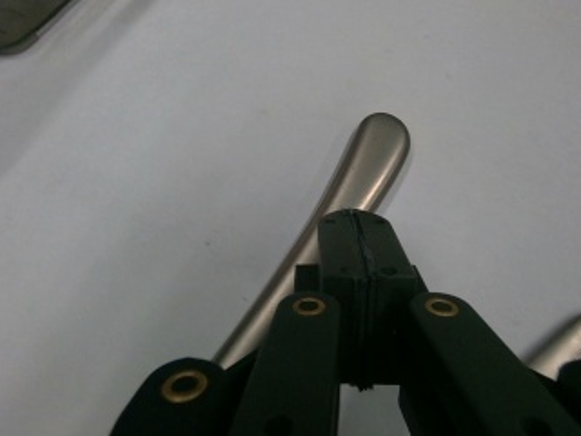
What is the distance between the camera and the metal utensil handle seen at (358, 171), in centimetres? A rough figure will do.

The camera is 11 cm from the metal utensil handle seen at (358, 171).

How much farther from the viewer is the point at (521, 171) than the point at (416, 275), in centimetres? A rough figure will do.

Around 5 cm, I think.

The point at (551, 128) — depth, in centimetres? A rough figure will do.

Close to 13 cm.

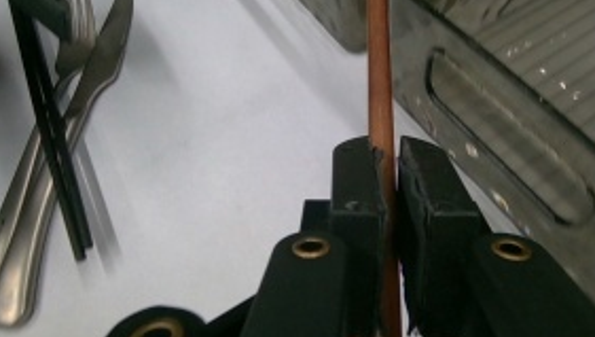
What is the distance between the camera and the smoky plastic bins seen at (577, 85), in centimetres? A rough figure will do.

The camera is 23 cm from the smoky plastic bins seen at (577, 85).

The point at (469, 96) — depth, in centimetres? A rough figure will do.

Close to 17 cm.

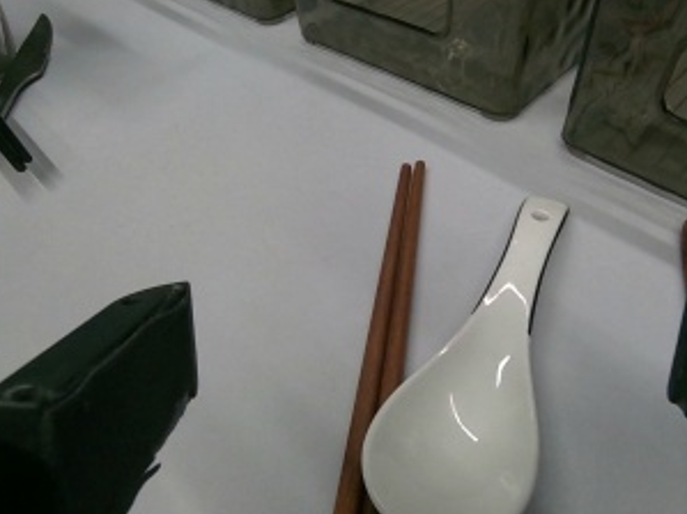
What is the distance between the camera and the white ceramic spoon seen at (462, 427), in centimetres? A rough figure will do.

The camera is 13 cm from the white ceramic spoon seen at (462, 427).

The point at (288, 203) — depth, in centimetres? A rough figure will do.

Close to 21 cm.

